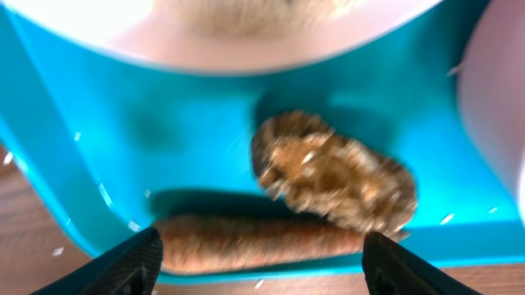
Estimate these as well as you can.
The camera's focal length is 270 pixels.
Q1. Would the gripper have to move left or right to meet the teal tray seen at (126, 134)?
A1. left

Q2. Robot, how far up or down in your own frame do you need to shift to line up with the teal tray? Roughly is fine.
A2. 1 inch up

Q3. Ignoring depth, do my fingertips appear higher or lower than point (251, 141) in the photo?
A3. lower

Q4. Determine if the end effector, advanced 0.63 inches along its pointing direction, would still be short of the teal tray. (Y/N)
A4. Y

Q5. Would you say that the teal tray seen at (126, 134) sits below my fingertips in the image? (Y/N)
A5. N

